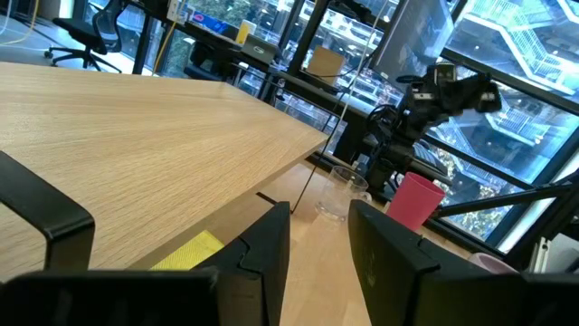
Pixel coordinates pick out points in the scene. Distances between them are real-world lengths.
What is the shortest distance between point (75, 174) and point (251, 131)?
0.609 feet

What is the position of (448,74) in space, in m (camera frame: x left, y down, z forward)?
(-0.303, -0.177, 0.564)

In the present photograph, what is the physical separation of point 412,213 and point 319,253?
0.732ft

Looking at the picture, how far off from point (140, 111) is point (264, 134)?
0.12m

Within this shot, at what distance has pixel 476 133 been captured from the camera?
241.4 centimetres

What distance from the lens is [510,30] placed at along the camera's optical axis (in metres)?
2.43

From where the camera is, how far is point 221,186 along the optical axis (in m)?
0.18

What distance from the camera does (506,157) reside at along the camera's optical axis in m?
2.36

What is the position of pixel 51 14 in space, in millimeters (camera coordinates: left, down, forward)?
(2669, -1671, 3213)

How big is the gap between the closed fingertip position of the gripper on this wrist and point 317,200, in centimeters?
48.0

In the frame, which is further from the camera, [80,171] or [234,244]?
[80,171]

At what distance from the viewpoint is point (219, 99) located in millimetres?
372

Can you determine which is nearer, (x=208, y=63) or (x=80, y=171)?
(x=80, y=171)

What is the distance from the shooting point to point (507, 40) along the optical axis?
8.013ft

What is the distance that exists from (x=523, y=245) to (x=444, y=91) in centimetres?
42.5

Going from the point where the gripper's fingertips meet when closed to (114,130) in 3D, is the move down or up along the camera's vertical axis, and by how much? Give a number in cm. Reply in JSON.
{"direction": "up", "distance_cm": 4.2}

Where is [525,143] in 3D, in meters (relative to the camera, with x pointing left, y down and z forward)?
(-1.853, -0.177, 2.303)

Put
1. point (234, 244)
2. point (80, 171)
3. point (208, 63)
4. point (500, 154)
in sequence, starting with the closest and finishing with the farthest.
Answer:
1. point (234, 244)
2. point (80, 171)
3. point (500, 154)
4. point (208, 63)

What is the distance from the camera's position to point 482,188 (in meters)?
2.30

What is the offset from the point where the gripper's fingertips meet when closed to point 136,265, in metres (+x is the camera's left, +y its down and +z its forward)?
(0.069, 0.019, 0.001)

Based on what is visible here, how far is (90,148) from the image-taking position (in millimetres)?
160

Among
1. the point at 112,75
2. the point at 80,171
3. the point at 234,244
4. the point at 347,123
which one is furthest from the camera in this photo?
the point at 347,123

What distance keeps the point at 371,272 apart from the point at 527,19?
3234 mm

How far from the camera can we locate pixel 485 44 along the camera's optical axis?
8.225 ft

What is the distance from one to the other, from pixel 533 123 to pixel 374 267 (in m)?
2.90

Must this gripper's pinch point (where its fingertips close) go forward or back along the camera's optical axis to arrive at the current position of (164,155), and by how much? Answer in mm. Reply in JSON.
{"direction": "forward", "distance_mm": 78}
